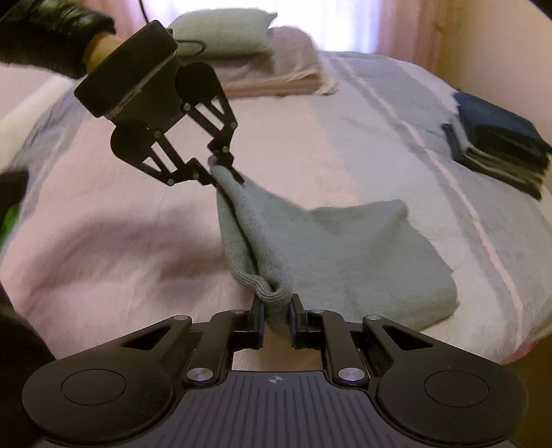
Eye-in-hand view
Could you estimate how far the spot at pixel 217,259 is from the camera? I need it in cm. 38.9
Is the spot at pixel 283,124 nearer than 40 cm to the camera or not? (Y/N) N
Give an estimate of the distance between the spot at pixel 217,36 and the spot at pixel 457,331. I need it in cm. 97.1
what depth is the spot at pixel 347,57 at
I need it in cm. 104.1
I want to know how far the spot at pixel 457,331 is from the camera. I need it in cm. 28.2
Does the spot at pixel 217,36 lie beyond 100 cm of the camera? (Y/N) N
